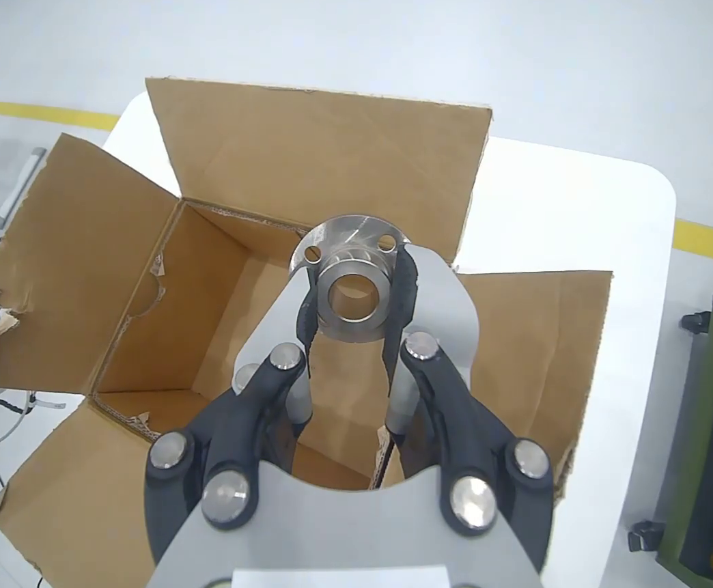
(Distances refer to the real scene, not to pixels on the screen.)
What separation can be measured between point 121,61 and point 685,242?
2.720 meters

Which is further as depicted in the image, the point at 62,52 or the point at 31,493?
the point at 62,52

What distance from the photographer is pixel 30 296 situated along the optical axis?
268mm

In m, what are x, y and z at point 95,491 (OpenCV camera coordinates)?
(-0.224, 0.169, 0.273)

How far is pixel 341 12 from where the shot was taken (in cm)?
144.4

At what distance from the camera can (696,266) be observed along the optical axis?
37.36 inches

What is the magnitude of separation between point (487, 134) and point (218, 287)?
15.51 inches

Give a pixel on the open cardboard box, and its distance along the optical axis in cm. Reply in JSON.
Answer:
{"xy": [104, 283], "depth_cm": 31.7}

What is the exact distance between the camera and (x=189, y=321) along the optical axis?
429 millimetres

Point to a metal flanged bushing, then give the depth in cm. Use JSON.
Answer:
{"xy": [350, 275], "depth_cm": 12.7}

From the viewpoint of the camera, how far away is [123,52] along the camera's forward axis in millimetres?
1692

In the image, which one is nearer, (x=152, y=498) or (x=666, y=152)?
(x=152, y=498)

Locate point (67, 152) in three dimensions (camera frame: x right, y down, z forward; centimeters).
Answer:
(-25.1, -12.2, 26.6)

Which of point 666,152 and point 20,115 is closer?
point 666,152

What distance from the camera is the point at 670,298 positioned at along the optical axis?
0.940m

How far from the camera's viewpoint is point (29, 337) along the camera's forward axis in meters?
0.274

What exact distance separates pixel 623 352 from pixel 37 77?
306.5 cm

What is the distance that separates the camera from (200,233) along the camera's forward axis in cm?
39.6

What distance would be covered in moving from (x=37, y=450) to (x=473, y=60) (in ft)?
5.393
